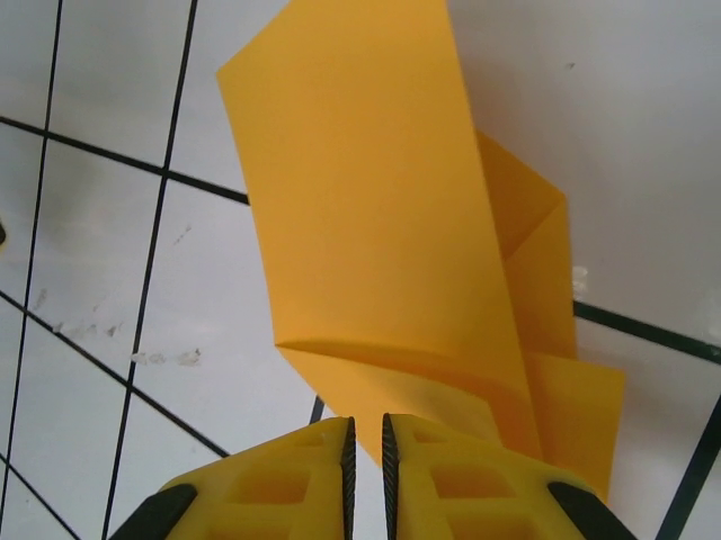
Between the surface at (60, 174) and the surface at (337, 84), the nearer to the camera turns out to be the surface at (337, 84).
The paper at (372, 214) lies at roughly 11.2 centimetres from the camera.
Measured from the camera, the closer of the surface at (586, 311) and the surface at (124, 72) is the surface at (586, 311).
